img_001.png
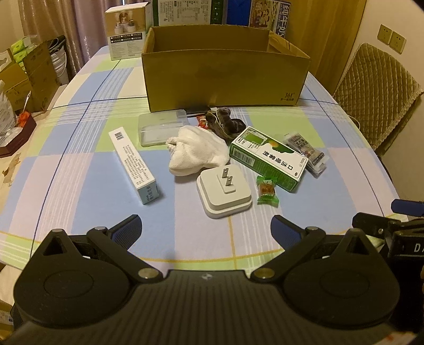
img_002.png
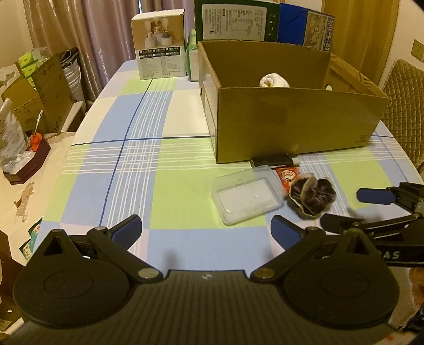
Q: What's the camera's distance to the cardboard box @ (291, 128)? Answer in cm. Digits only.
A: 25.8
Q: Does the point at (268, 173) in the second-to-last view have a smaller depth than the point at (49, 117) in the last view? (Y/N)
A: Y.
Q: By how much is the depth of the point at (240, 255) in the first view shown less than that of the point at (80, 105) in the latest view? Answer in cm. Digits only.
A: 87.4
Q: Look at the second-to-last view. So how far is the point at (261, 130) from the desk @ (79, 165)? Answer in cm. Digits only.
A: 33.7
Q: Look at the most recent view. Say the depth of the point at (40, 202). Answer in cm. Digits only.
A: 54.1
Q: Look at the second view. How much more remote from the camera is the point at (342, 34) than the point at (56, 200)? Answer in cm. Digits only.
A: 27.3
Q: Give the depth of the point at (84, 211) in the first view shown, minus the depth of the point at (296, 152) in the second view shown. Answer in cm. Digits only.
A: -6.8
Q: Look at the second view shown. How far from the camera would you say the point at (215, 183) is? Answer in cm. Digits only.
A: 27.8
